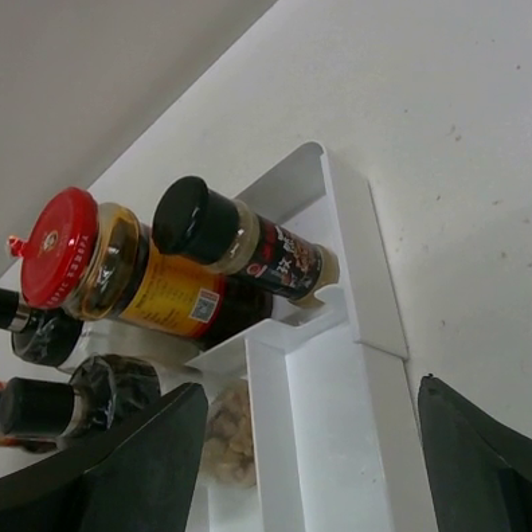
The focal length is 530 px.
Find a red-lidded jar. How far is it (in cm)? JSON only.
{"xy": [92, 263], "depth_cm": 26.1}
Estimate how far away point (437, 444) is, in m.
0.13
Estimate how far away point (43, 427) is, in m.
0.23
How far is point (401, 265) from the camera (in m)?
0.30
